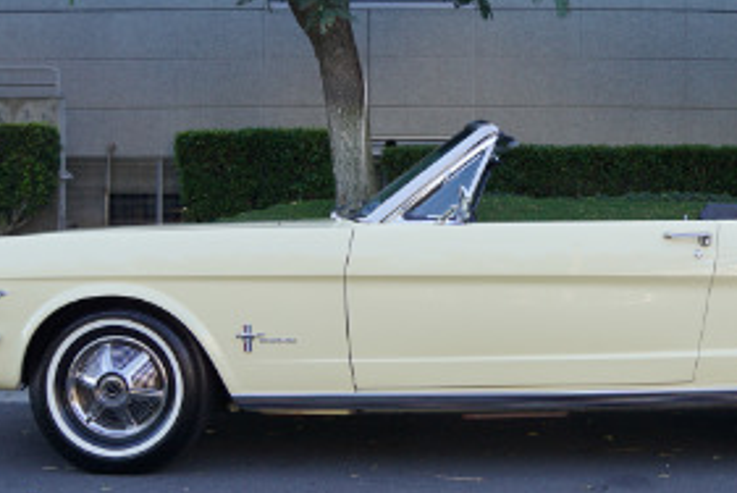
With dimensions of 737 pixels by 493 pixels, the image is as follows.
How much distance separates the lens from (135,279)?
5357mm

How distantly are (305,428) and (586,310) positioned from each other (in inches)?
73.3

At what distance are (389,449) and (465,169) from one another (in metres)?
1.40

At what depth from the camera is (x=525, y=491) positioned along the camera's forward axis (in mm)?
5015

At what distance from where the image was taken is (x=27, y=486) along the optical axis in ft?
17.6

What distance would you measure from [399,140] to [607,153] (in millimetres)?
3352

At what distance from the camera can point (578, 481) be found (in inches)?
202

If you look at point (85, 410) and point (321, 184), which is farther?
point (321, 184)

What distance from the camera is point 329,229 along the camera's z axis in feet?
17.5

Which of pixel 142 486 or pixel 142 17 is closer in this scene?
pixel 142 486

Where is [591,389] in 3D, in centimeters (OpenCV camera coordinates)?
(94, 61, 511)

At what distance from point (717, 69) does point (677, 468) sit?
14031mm

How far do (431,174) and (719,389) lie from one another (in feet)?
5.14

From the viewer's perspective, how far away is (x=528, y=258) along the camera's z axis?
5.09 metres

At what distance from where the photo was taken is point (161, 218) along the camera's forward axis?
1951 cm

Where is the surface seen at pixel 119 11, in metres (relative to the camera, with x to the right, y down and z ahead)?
(-3.81, -3.64, 19.55)

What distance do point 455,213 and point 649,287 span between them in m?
0.91

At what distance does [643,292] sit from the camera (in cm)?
504

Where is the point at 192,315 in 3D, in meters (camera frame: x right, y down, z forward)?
(-0.73, 0.29, 5.31)

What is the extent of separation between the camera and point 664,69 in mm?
18276
